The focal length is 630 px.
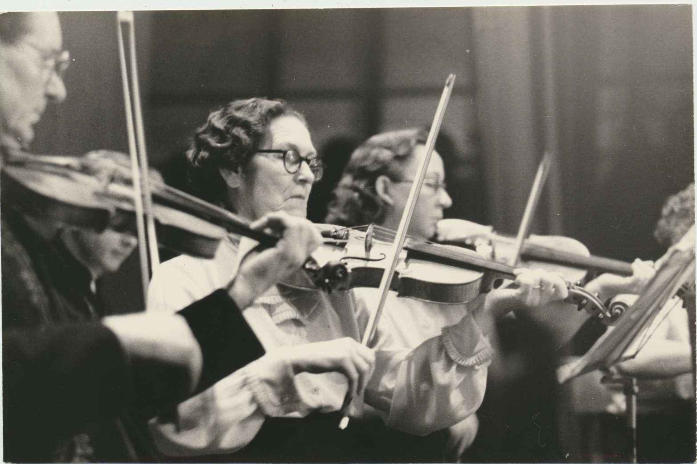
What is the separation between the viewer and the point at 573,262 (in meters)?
2.25

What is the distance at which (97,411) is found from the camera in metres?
2.17

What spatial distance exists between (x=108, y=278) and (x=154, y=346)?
29cm

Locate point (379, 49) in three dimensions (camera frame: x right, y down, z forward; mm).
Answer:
(111, -662, 2281)

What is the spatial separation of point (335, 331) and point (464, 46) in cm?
112

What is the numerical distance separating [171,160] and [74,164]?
12.9 inches

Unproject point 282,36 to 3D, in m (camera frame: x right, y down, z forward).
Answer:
(-0.24, -0.70, 2.27)

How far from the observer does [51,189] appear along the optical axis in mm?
2161

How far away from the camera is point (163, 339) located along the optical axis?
84.1 inches

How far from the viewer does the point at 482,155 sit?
2262 mm

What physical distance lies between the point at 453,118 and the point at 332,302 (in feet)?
2.59

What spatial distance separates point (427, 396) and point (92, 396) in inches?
45.7

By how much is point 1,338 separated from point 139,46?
1155mm

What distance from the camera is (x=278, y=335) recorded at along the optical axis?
7.10 ft

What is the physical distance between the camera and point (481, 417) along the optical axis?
7.36ft

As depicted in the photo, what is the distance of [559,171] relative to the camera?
2273 millimetres

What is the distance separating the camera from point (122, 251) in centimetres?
216

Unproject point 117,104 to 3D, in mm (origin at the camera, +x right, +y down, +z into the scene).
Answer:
(-814, -448, 2216)
